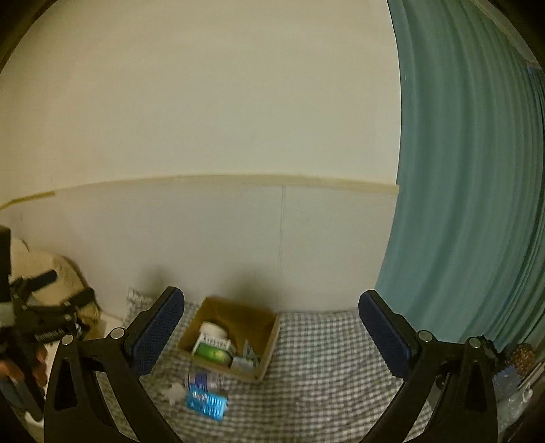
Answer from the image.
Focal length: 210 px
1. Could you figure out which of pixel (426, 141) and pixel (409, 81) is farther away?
pixel (426, 141)
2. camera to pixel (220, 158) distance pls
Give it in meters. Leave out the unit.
0.508
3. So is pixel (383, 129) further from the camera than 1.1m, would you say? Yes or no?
no
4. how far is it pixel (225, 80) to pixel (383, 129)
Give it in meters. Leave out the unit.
0.440
